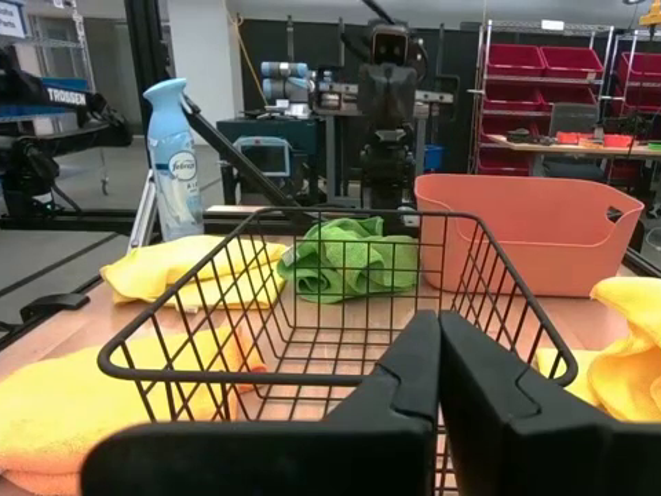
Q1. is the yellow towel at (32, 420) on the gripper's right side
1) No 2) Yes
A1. 1

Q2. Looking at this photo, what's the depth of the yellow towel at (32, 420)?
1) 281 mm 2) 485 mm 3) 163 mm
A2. 1

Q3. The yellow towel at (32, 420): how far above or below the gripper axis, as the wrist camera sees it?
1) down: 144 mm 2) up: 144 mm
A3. 1

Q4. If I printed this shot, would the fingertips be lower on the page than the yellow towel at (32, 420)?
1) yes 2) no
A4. 2

